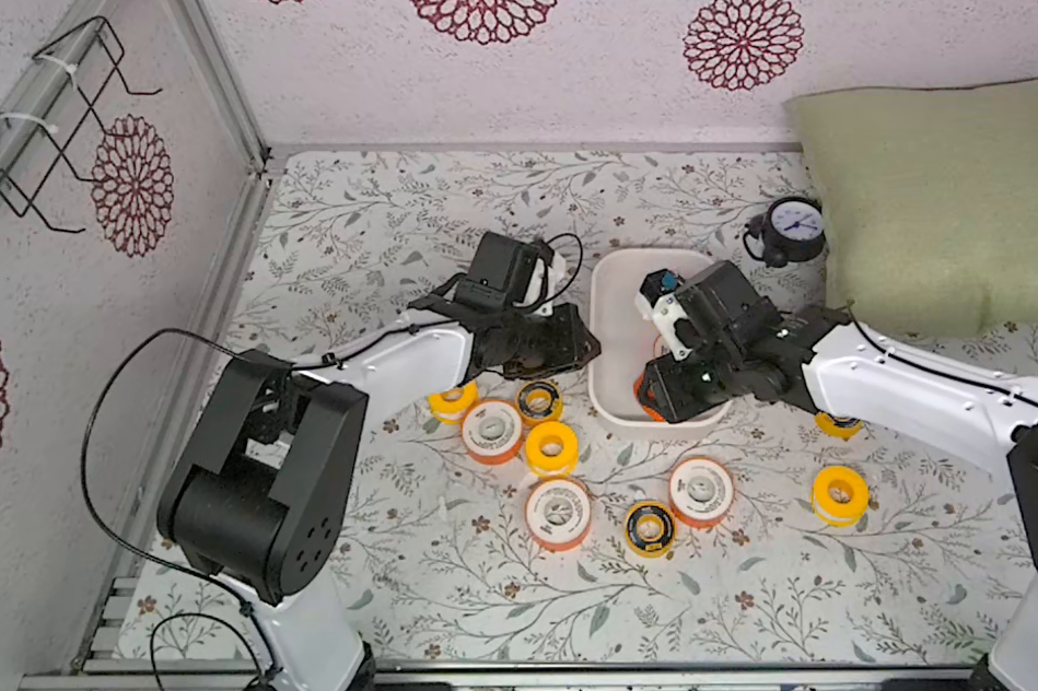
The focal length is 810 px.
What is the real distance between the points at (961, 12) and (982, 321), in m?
0.44
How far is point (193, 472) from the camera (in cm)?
49.4
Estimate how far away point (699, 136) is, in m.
1.28
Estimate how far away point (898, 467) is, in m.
0.92
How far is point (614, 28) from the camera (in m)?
1.14
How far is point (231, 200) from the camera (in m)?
1.25
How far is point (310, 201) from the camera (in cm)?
117.8
